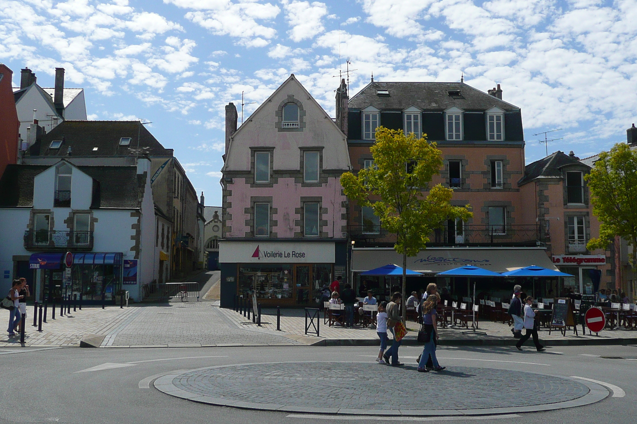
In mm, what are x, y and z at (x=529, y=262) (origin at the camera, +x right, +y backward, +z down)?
(10419, -33343, 2466)

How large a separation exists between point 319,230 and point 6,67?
2482cm

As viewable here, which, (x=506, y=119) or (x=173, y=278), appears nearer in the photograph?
(x=506, y=119)

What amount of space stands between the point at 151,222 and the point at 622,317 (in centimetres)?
2746

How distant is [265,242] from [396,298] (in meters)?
19.9

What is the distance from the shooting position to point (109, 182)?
130 ft

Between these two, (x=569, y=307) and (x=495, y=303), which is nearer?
(x=569, y=307)

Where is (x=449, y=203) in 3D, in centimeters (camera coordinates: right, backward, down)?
(628, -3239, -42)

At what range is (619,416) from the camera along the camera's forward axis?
29.0 ft

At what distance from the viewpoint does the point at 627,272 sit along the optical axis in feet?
136

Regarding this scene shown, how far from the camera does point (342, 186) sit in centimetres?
2600

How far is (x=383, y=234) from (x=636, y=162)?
507 inches

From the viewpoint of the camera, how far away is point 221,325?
23868mm

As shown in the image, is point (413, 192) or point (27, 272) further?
point (27, 272)

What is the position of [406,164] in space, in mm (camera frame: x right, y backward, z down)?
(3342, -25589, -1801)

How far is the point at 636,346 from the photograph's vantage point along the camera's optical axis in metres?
20.6

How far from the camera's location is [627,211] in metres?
27.9

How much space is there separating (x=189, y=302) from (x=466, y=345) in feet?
71.6

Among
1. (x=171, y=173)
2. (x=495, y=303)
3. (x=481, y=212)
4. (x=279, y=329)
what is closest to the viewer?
(x=279, y=329)

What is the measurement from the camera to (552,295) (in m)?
35.2

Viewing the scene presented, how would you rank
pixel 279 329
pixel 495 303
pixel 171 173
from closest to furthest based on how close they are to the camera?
pixel 279 329
pixel 495 303
pixel 171 173

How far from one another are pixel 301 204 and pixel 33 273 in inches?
620

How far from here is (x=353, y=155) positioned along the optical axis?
1421 inches
